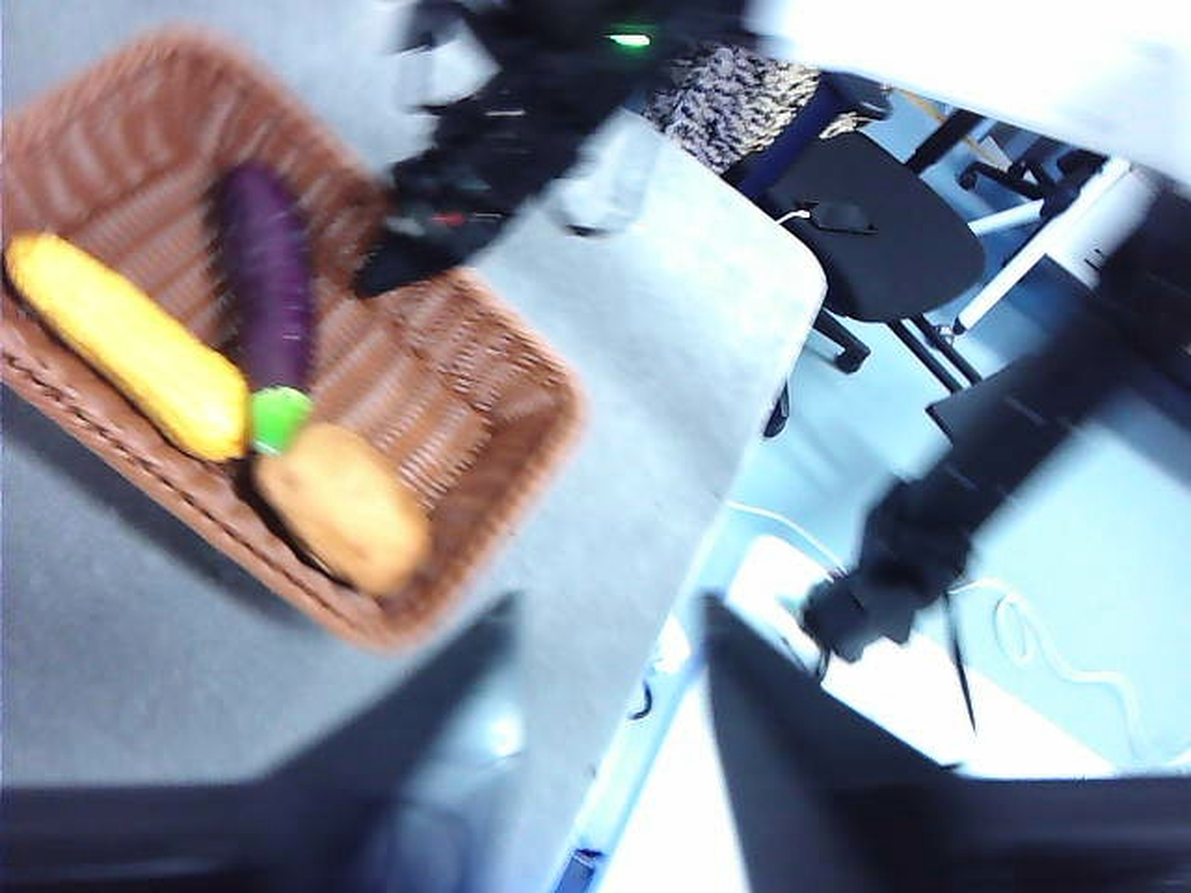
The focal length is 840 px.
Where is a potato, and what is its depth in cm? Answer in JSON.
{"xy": [341, 506], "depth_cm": 45.5}
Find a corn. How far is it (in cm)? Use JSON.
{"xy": [127, 345], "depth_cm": 43.1}
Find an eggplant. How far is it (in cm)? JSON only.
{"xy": [267, 279], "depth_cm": 47.7}
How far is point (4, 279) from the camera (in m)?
0.43
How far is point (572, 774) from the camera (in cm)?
51.1
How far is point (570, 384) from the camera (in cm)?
54.1
